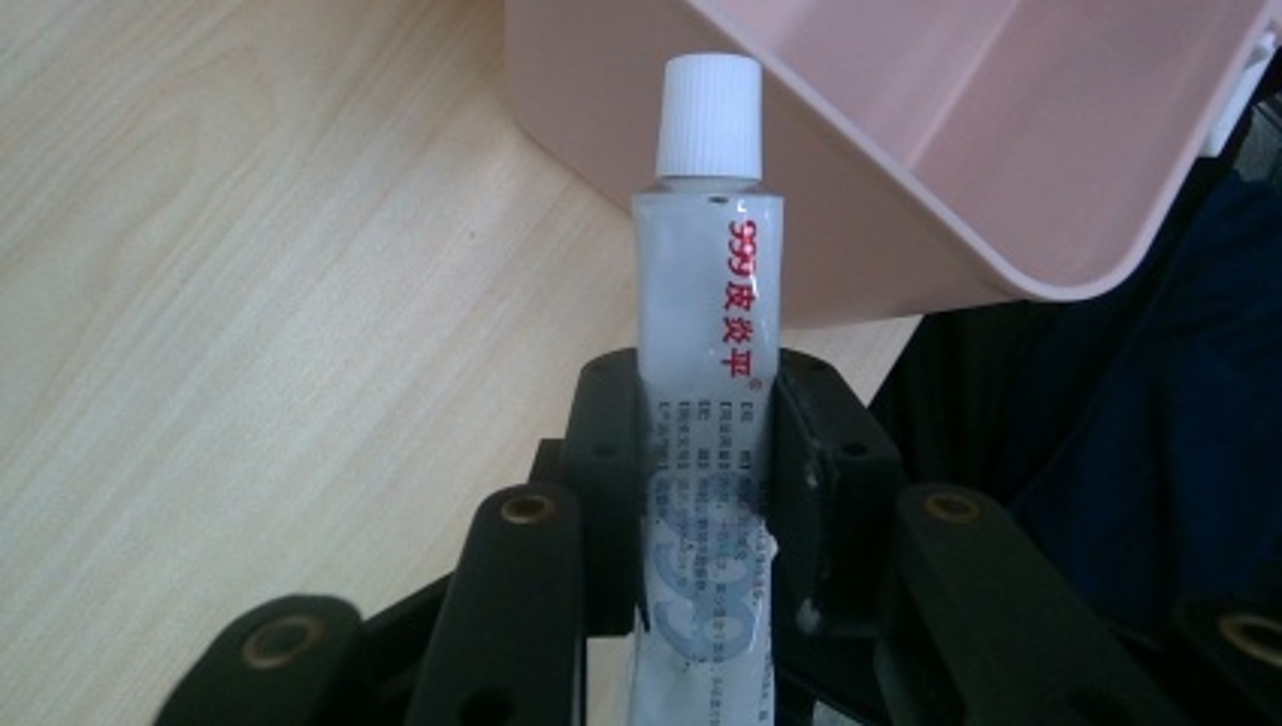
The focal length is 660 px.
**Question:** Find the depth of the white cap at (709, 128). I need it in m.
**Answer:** 0.088

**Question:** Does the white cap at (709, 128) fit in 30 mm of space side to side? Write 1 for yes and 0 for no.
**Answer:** 1

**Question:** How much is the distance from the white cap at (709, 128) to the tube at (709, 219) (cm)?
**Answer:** 1.2

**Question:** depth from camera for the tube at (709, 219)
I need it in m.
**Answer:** 0.088

